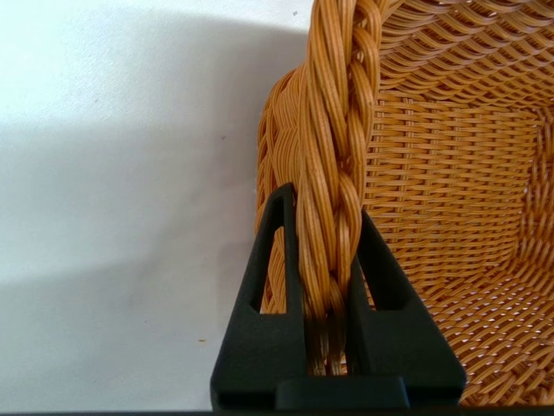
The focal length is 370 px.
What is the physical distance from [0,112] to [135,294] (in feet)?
0.258

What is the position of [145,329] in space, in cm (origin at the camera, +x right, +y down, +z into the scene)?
(-5.5, 5.1, 15.7)

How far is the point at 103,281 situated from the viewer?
5.68 inches

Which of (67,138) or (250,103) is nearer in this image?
(67,138)

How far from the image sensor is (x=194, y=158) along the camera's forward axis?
6.05 inches

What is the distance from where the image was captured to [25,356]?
0.135 metres

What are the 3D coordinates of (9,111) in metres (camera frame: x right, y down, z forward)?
(-0.084, -0.030, 0.119)

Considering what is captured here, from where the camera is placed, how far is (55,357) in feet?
0.461

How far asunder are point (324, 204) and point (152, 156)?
89 millimetres

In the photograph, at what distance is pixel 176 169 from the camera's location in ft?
0.494

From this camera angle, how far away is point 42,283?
5.26 inches

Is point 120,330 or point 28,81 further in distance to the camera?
point 120,330

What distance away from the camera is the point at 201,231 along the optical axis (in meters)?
0.162

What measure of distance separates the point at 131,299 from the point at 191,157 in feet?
0.203

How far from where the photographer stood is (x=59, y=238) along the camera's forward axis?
13.4 cm

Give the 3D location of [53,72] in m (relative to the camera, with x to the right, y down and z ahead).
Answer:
(-0.073, -0.044, 0.123)

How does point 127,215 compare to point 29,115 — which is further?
point 127,215

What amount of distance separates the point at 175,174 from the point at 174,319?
6.3 centimetres

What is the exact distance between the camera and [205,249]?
164 millimetres

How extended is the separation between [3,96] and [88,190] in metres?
0.038
